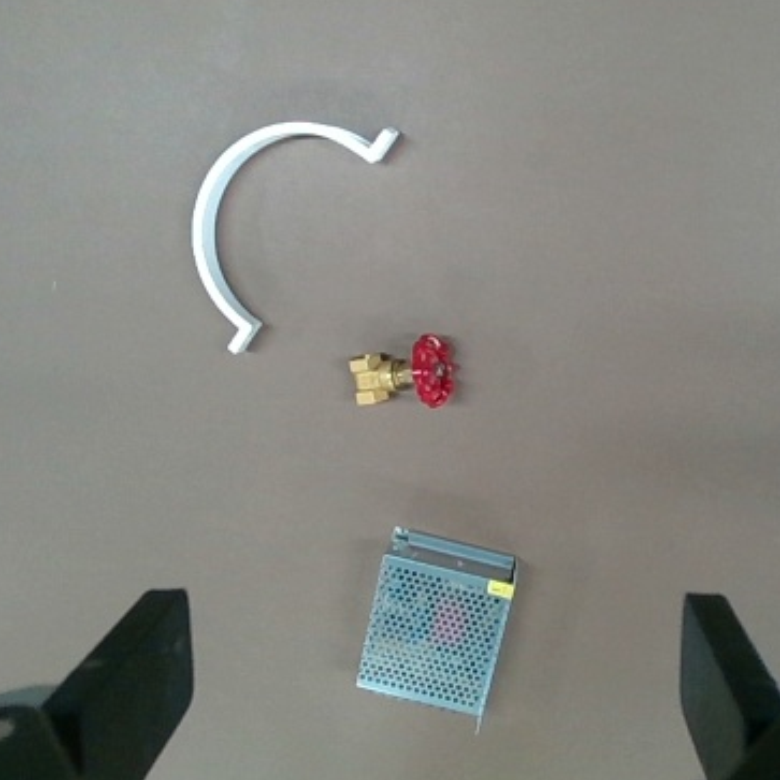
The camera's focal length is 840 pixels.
Question: Please report the distance between the lens and the red-handled brass valve. (in cm) No need to be exact. Write numbers in words.
Answer: sixty centimetres

Question: left/right distance from the fingertips to the red-handled brass valve
(in cm) No need to be exact. Write numbers in words.
Answer: left seven centimetres

